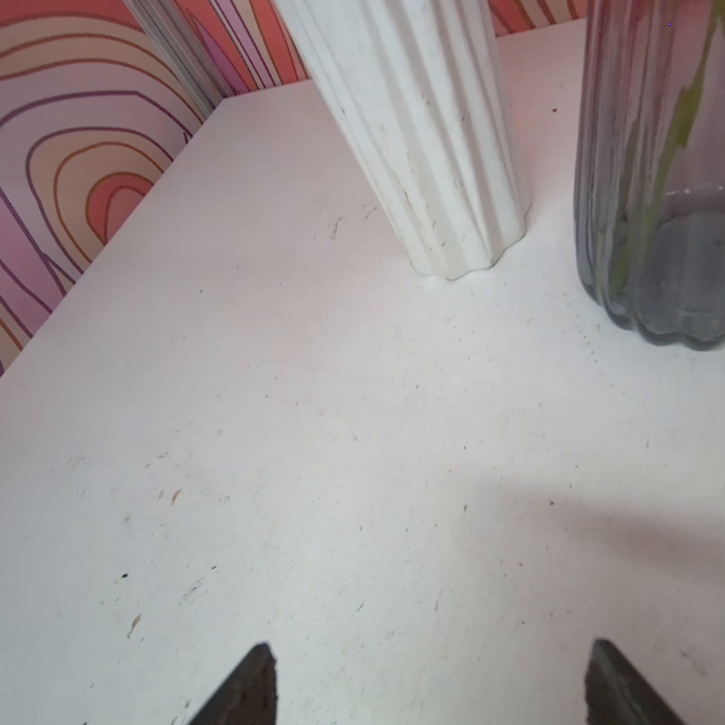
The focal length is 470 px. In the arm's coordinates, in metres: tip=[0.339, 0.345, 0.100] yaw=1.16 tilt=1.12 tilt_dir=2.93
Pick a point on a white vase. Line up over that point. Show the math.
White vase: pixel (396, 41)
Going straight down, the gripper lands at: (516, 703)
Offset right in the image ≈ 0.007 m (measured parallel to the ground, though from here the point appears left of the landing spot)
Offset up in the image ≈ 0.190 m
Image right, in the arm's axes = (cos(yaw), sin(yaw)) = (cos(1.16), sin(1.16)) = (0.399, 0.917)
Image up, in the arm's axes = (-sin(yaw), cos(yaw)) = (-0.917, 0.399)
Move = offset right × image right + offset up × image up = 0.007 × (0.399, 0.917) + 0.190 × (-0.917, 0.399) = (-0.171, 0.082) m
New position = tip + move = (0.339, 0.345) + (-0.171, 0.082) = (0.168, 0.427) m
Length of the move = √((-0.171)² + 0.082²) = 0.190 m
Lined up before the move (within 0.02 m)? 0.190 ≥ 0.02, so no
